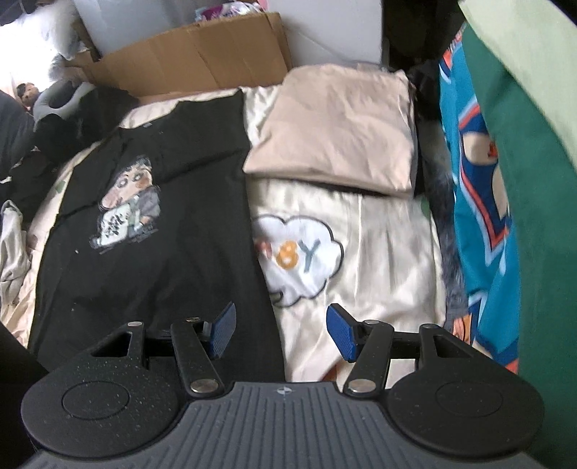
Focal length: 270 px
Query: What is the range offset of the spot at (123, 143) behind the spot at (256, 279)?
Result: Approximately 234 millimetres.
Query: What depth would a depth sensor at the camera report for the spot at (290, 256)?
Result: It's roughly 352 millimetres from the lens.
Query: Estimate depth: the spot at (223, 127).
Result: 503 millimetres.
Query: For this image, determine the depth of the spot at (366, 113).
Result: It's about 383 millimetres away.
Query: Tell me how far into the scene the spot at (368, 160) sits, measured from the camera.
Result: About 357 millimetres from the camera.
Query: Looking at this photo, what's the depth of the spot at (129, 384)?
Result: Looks like 50 millimetres.
